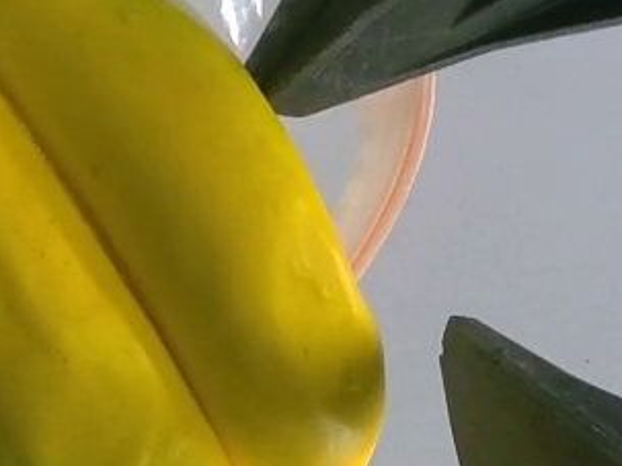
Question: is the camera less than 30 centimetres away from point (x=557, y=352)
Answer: nope

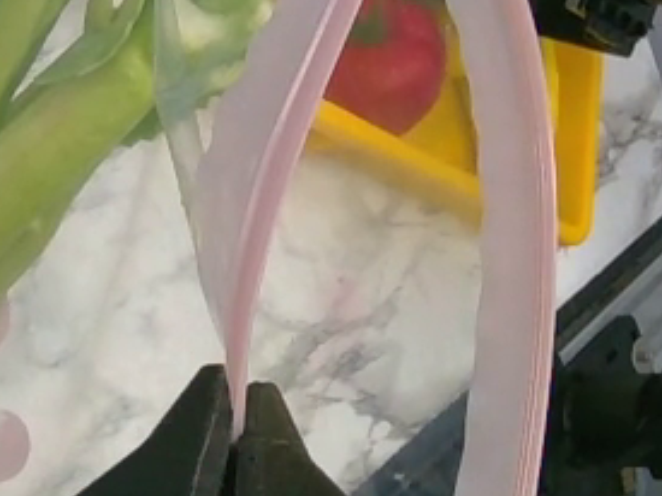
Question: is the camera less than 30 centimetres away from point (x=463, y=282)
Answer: nope

